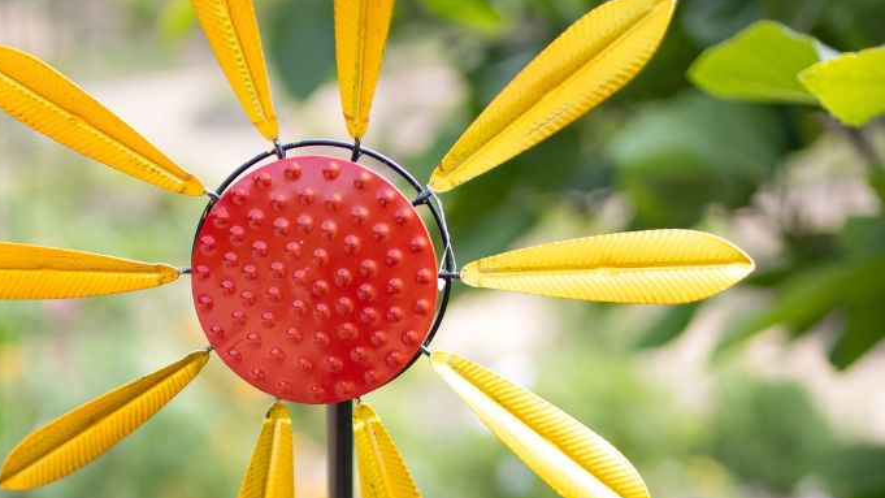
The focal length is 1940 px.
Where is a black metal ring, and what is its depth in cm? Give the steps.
Position in the image: (417, 202)
Edge pixels: (269, 146), (454, 278)
Apparent span = √((454 − 269)² + (278 − 146)²) = 227 px
Real span ≈ 9.5 cm
Depth = focal length × real span / apparent span = 1940 × 9.5 / 227 = 81.2 cm
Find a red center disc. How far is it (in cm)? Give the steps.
Position in the image: (313, 278)
Edge pixels: (233, 182), (395, 376)
Apparent span = √((395 − 233)² + (376 − 182)²) = 253 px
Real span ≈ 10.4 cm
Depth = focal length × real span / apparent span = 1940 × 10.4 / 253 = 79.7 cm
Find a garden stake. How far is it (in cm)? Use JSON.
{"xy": [342, 298], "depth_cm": 79.7}
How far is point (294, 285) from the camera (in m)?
0.803
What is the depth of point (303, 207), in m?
0.796
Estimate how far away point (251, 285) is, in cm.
81.0
